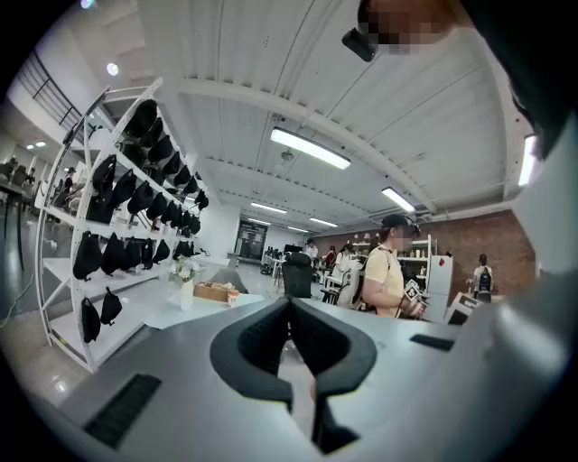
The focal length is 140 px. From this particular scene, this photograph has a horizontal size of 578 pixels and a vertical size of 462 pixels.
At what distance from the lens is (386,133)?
1.423m

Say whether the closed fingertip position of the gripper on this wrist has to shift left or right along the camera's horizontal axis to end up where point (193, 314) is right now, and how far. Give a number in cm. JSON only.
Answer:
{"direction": "left", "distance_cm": 57.4}

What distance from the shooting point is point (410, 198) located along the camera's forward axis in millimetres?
2772

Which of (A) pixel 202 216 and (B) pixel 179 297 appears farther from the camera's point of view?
(A) pixel 202 216

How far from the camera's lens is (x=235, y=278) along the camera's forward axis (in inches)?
62.69

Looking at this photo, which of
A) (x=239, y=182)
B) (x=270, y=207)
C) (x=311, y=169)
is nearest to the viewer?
(x=311, y=169)

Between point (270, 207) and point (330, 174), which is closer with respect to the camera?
point (330, 174)

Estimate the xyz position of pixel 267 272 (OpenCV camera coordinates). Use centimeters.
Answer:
(-80.5, 158.3, 512.3)

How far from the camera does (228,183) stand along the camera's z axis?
3.996 m

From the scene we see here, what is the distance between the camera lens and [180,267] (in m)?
0.688

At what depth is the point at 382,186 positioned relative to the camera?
270.8 centimetres

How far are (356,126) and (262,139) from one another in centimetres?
153.0

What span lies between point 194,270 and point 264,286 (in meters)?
3.493

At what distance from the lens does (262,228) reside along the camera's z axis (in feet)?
17.679

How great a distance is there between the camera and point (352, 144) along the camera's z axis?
1.648m

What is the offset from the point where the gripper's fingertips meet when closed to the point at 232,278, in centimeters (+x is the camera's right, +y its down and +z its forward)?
(-71.0, 53.8, 147.9)

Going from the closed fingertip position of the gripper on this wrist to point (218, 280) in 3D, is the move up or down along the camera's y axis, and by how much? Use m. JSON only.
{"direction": "down", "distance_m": 0.533}

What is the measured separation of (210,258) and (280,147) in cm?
240.5

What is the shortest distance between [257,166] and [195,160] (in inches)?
53.97

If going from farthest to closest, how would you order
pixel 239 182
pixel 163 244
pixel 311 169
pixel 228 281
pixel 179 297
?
1. pixel 239 182
2. pixel 311 169
3. pixel 228 281
4. pixel 163 244
5. pixel 179 297

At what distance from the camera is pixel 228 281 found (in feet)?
5.120

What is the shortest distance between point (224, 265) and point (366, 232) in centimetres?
451.8

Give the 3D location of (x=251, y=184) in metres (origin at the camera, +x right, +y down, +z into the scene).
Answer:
(-1.099, -1.395, 3.854)

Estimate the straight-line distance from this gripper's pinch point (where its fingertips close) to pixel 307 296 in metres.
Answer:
1.873

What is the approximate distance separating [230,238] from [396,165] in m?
5.516

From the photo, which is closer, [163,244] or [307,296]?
[163,244]

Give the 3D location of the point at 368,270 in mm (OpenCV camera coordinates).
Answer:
(513, 250, 781)
